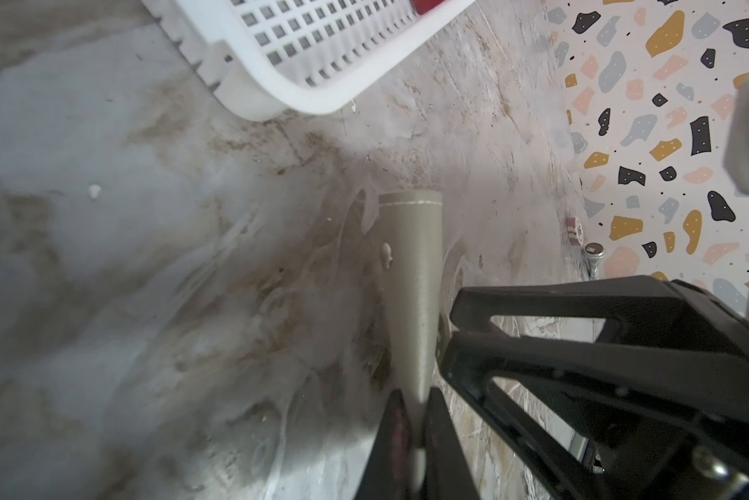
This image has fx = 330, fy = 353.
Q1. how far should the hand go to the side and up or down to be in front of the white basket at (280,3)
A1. 5.7 cm to the left / 10.3 cm up.

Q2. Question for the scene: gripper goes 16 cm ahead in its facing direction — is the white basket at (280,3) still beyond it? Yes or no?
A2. No.

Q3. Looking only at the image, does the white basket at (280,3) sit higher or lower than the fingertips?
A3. Higher.

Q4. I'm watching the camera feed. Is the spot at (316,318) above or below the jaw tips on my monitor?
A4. Above.

